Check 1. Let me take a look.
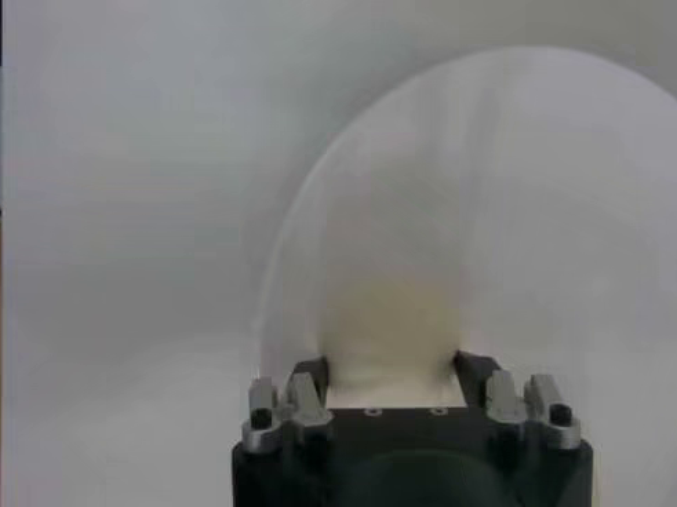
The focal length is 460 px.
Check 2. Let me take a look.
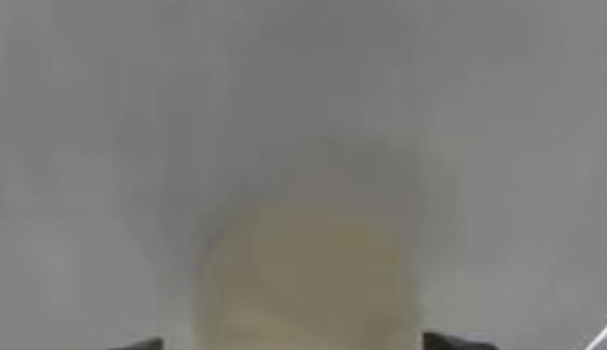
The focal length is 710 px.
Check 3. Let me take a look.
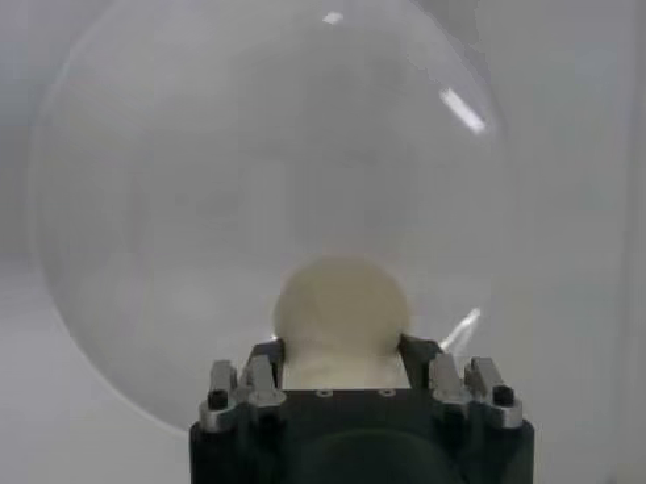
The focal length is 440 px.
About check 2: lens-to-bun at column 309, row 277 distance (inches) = 10.2
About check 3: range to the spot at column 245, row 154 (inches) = 11.2
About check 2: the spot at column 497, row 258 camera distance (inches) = 11.2
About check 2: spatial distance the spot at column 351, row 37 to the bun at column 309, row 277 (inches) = 3.4
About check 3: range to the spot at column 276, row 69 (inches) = 11.2
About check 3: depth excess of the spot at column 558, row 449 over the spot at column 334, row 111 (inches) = 3.5
